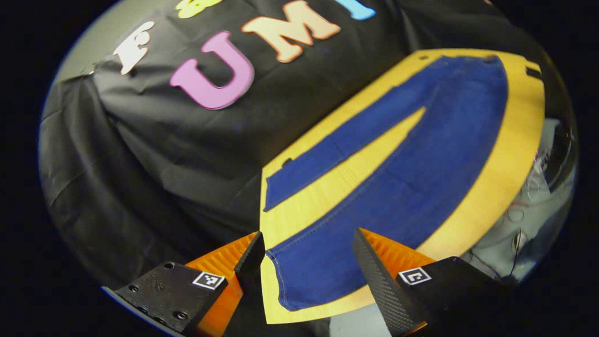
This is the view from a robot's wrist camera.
Could you work out the distance between pixel column 344, row 246 and pixel column 288, row 268?
(A) 13.0 cm
(B) 8.1 cm
A
camera to pixel column 344, row 246 distance pls
(A) 4.5 cm
(B) 8.3 cm
(C) 15.2 cm
(D) 27.8 cm
D
Depth check: which is nearer the camera, pixel column 340, row 126 or pixel column 288, row 268?
(A) pixel column 288, row 268
(B) pixel column 340, row 126
A
